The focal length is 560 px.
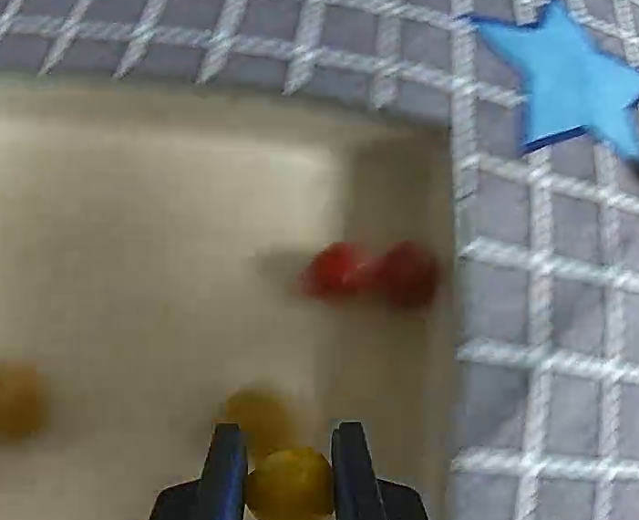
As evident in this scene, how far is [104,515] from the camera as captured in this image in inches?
6.57

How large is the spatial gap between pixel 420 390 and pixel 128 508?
0.110m

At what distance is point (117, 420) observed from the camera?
18.0cm

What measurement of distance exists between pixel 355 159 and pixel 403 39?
8.2cm

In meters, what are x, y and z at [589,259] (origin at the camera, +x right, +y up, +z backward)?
(0.123, 0.002, -0.235)

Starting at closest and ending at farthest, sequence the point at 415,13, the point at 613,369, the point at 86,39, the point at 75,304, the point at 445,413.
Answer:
1. the point at 445,413
2. the point at 75,304
3. the point at 613,369
4. the point at 86,39
5. the point at 415,13

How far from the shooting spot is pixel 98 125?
0.719 ft

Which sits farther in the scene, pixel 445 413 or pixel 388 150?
pixel 388 150

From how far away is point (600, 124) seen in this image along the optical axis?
0.266 meters

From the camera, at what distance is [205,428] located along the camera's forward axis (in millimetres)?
184

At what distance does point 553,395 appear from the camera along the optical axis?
0.690ft

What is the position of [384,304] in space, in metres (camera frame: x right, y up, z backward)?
(0.024, -0.017, -0.210)

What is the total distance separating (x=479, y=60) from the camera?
0.878 ft

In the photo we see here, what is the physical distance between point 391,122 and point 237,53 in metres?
0.088

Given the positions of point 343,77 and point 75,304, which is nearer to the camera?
point 75,304

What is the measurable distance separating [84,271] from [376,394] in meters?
0.118

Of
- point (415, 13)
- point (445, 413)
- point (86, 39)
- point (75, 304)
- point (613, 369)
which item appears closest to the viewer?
point (445, 413)

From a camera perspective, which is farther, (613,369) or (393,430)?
(613,369)

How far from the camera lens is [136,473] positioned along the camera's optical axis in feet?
0.573

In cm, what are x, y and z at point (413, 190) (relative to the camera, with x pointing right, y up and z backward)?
(3.9, 2.9, -23.1)

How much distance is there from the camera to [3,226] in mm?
200

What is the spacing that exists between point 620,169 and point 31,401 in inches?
11.10

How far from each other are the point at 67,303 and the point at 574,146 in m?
0.241
